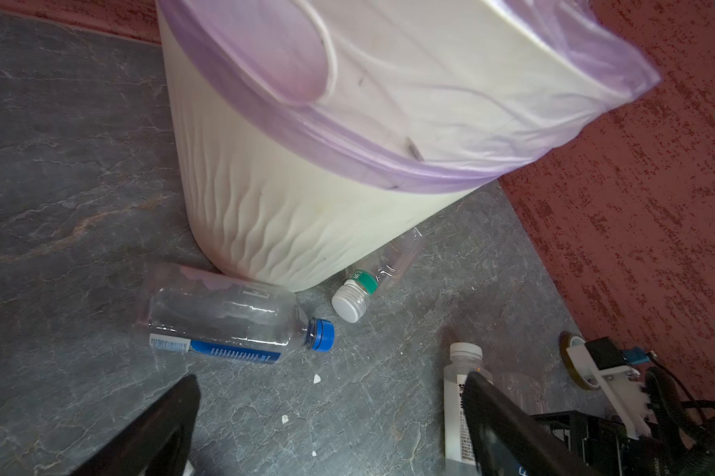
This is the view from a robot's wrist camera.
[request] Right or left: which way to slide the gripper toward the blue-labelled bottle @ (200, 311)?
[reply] Left
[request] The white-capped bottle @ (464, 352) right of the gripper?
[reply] Yes
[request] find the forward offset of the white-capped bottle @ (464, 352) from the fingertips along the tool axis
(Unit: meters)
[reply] 0.188 m
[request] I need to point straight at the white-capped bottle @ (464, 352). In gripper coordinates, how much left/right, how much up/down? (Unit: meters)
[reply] Right by 0.180 m, down by 0.199 m
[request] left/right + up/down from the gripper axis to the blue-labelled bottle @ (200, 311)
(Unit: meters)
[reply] Left by 0.106 m, down by 0.064 m
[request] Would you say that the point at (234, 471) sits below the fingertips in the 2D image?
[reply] Yes
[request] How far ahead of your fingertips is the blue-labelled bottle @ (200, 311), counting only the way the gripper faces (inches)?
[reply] 4.4 in
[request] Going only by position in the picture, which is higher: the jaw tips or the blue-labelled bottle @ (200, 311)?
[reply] The blue-labelled bottle @ (200, 311)
